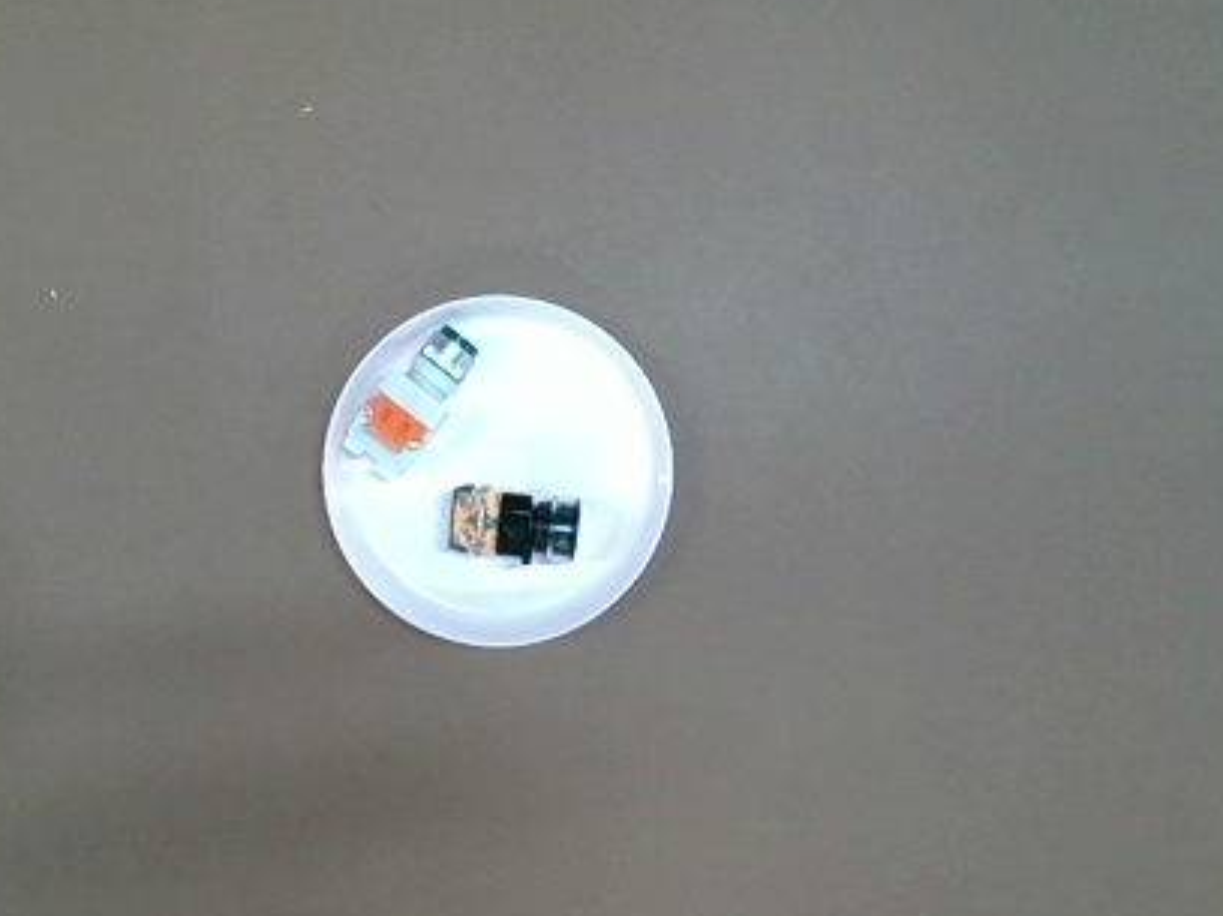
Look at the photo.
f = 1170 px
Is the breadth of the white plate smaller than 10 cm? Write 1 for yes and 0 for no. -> 0
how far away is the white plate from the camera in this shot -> about 62.3 cm
